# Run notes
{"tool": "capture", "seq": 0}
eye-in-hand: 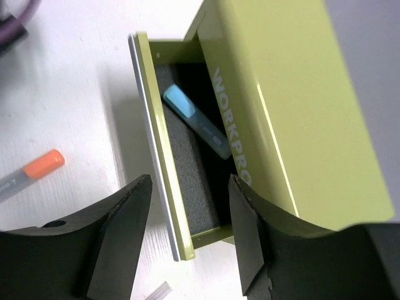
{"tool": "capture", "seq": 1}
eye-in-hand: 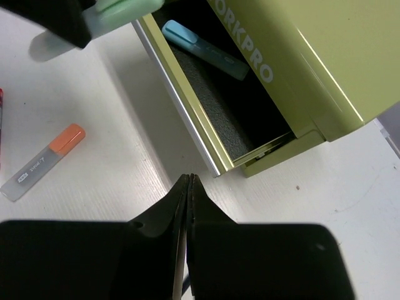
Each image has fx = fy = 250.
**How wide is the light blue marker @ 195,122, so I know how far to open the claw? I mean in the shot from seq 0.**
2.4 cm

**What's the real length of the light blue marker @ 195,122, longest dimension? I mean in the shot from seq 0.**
11.8 cm

